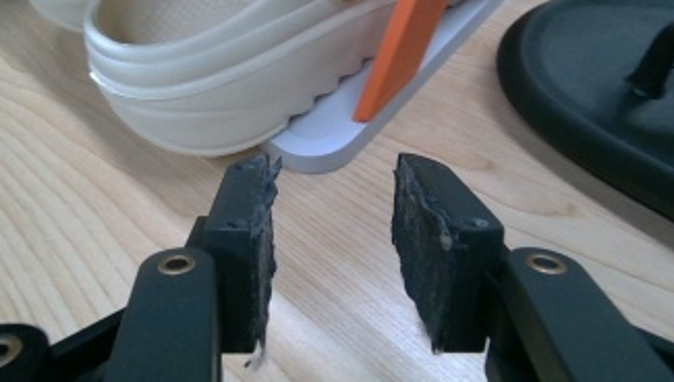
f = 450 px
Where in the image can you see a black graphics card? no black graphics card visible
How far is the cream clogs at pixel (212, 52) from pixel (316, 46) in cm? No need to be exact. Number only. 4
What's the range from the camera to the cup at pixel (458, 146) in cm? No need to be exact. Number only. no cup visible
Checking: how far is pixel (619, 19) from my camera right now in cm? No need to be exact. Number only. 20
